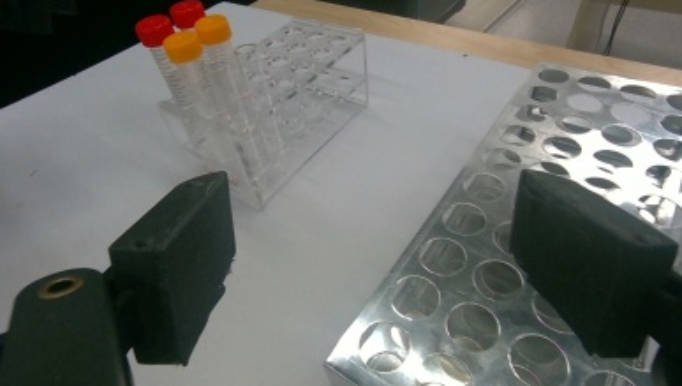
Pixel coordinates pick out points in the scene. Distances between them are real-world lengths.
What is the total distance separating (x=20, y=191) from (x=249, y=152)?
0.766 ft

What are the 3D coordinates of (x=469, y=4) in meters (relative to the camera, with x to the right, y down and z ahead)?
(0.718, -1.053, 2.130)

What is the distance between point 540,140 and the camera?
0.672ft

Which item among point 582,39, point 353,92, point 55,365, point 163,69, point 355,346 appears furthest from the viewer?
point 582,39

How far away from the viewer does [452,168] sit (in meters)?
0.301

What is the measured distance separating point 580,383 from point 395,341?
6.1 cm

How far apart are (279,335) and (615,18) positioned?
1.521 m

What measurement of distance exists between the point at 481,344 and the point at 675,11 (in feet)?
5.126

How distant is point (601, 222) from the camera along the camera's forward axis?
7.2 centimetres

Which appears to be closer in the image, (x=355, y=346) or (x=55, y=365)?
(x=55, y=365)

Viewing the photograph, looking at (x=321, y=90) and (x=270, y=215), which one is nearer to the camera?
(x=270, y=215)

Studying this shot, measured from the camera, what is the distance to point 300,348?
0.215 m

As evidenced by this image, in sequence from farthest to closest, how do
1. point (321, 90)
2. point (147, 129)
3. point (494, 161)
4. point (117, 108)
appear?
point (117, 108) > point (147, 129) > point (321, 90) > point (494, 161)

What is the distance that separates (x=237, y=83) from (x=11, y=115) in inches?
13.12

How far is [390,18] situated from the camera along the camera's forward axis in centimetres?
54.9

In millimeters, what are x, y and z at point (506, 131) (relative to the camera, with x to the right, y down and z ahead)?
(93, -35, 214)

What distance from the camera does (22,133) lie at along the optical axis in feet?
1.306

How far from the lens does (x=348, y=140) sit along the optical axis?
0.338 metres

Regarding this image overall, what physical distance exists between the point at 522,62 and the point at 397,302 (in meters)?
0.393

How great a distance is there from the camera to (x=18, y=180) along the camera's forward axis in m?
0.345

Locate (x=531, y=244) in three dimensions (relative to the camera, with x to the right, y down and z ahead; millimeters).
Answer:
(46, 12, 91)

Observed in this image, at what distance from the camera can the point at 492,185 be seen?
0.186 metres
